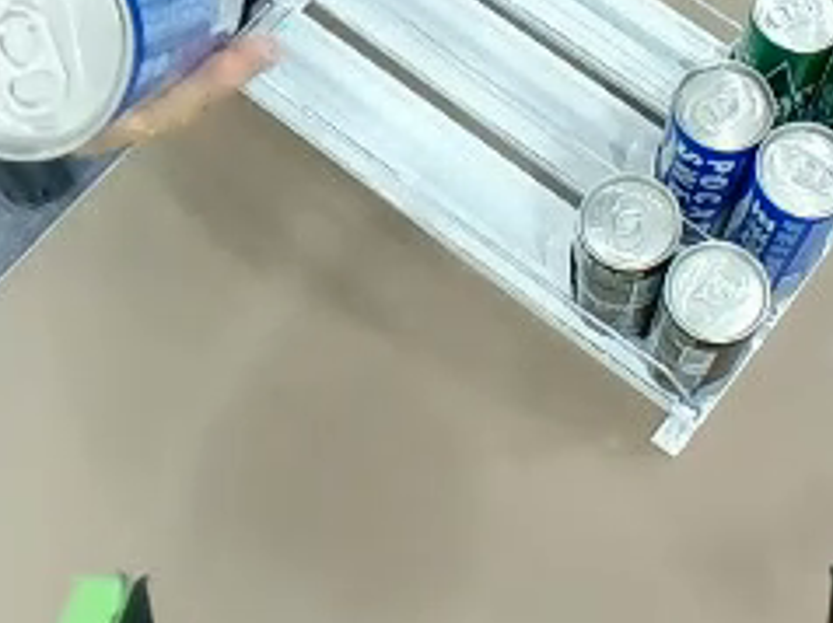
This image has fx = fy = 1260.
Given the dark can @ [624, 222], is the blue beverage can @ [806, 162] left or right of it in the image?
right
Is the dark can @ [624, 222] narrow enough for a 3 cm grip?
Nope.
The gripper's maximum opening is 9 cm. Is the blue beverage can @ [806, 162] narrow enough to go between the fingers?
Yep.
